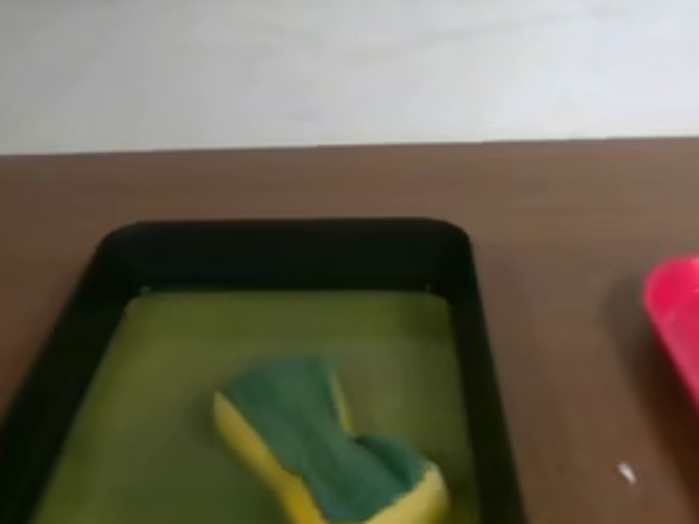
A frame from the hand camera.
From where the picture was taken, the spot at pixel column 349, row 414 is about thirty-six centimetres away.
Along the camera's viewing axis, the spot at pixel column 643, row 367 is thirty-nine centimetres out.
The spot at pixel column 535, row 354 has a depth from the camera of forty centimetres.
Measured point to point, the spot at pixel column 47, row 367 and the spot at pixel column 349, row 414 are thirteen centimetres apart.
Between the spot at pixel column 73, row 321 and the spot at pixel column 475, row 65, the more distant from the lens is the spot at pixel column 475, row 65.
The camera sees the spot at pixel column 47, row 367 at a depth of thirty-five centimetres.
The estimated depth of the spot at pixel column 390, row 290 from the camera is forty-five centimetres.
